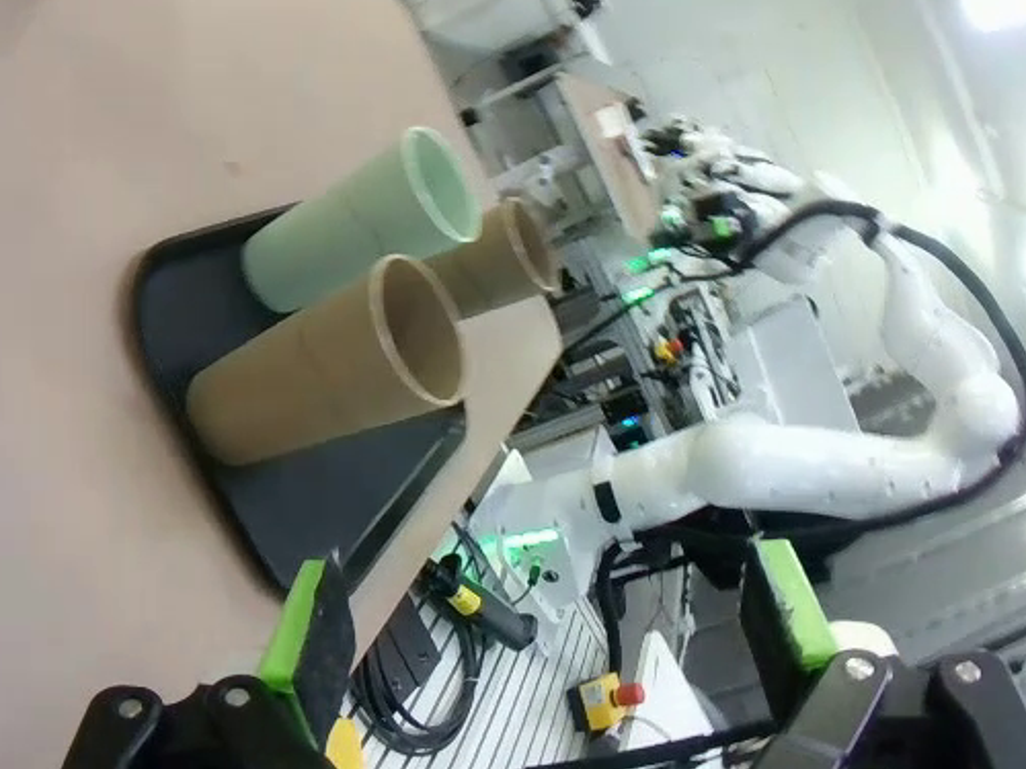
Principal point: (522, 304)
Using the camera axes x right, y forward, z up, what are the x, y, z coordinates of the tan cup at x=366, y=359 in cm?
Answer: (-7.4, 35.5, -2.8)
